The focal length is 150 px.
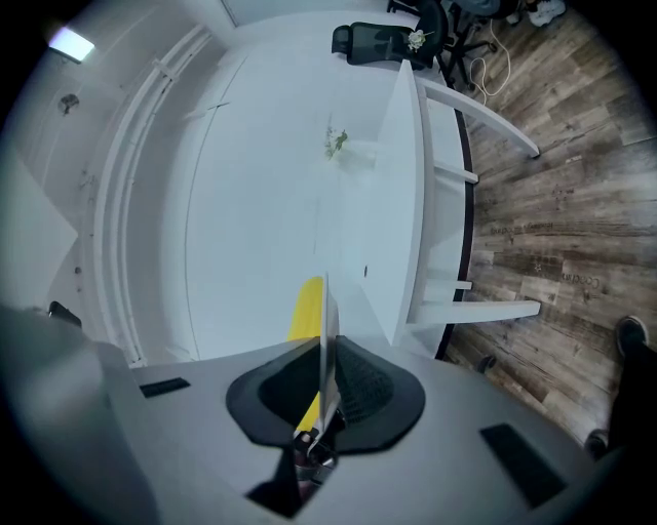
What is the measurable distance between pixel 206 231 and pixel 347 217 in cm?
113.9

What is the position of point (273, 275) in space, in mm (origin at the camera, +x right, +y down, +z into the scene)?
(-397, 95, 1076)

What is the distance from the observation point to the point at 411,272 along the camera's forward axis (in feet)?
1.126

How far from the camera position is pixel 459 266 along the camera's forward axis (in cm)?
96.7

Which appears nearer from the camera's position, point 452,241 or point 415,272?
point 415,272

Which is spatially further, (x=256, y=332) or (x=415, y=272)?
(x=256, y=332)

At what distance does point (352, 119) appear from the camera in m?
0.883

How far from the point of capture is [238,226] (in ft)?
3.457

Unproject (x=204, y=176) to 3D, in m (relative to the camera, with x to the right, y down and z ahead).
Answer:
(-1.072, -0.739, 1.027)

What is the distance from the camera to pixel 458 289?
98.7 cm

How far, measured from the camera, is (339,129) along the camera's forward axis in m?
0.752

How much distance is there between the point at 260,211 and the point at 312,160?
0.514 meters

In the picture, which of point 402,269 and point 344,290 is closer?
point 402,269

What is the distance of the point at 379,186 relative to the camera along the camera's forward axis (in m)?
0.724

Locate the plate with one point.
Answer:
(326, 329)

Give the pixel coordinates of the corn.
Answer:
(305, 307)

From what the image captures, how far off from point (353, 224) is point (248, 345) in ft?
4.335

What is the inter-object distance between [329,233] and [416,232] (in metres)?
0.709

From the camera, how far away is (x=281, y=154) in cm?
96.1
